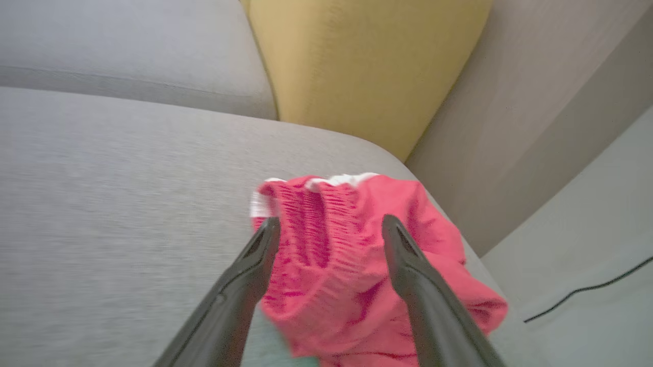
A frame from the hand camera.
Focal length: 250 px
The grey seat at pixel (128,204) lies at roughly 17.6 centimeters from the camera.
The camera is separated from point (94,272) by 13.8 centimeters.
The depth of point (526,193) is 46.5 centimeters.
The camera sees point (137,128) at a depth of 24.8 centimeters.
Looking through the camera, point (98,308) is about 12.7 centimeters away.
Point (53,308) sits 12.0 centimeters from the camera.
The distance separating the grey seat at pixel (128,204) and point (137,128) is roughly 11.5 centimeters.
